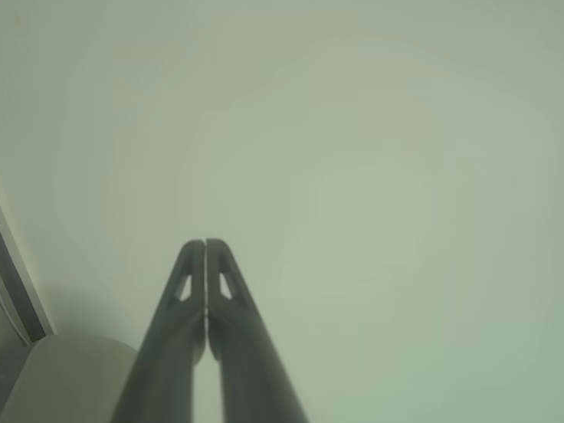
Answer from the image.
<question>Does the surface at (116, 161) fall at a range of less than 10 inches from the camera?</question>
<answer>no</answer>
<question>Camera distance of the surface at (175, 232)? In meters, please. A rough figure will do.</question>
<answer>That's 0.72 meters.</answer>
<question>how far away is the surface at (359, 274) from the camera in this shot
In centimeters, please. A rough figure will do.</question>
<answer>Depth: 80 centimeters.</answer>
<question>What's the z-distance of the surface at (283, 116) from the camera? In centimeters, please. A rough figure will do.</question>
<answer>Around 61 centimeters.</answer>
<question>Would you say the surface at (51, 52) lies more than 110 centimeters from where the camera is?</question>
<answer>no</answer>
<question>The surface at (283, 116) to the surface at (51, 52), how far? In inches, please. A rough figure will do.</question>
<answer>My estimate is 15 inches.</answer>
